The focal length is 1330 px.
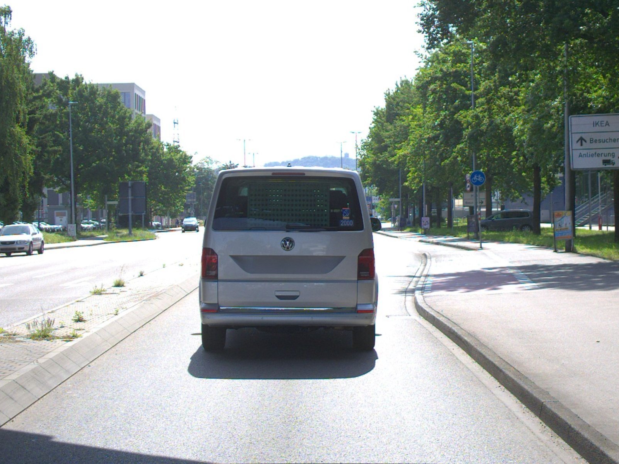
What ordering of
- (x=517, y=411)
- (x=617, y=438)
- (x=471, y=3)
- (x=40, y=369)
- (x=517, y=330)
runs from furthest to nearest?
(x=471, y=3) → (x=517, y=330) → (x=40, y=369) → (x=517, y=411) → (x=617, y=438)

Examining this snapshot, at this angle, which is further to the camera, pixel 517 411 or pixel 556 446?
pixel 517 411

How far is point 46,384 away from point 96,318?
536 centimetres

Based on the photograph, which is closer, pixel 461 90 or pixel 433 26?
pixel 433 26

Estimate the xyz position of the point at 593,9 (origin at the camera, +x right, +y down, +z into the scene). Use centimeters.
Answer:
(691, -537, 3212)

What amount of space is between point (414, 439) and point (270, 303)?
13.1 ft

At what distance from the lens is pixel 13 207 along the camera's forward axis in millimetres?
78893

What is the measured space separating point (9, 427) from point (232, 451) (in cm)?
176

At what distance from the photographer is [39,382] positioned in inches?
427

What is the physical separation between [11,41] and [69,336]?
200 feet

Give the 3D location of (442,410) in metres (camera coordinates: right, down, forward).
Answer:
(1.02, 1.37, 10.20)

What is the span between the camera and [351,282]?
1278 centimetres

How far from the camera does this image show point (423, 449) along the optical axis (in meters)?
8.53

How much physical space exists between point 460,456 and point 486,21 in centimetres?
3033

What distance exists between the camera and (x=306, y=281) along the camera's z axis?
41.8ft

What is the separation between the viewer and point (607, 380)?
10.9 meters

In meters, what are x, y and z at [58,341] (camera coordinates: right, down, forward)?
(-2.61, 1.13, 13.84)

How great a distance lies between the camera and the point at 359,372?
493 inches

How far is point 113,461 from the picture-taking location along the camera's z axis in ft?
26.8

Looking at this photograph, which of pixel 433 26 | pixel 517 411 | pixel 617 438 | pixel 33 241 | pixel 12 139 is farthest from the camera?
pixel 12 139

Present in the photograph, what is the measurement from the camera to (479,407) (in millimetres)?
10405

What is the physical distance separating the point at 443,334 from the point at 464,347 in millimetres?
1751
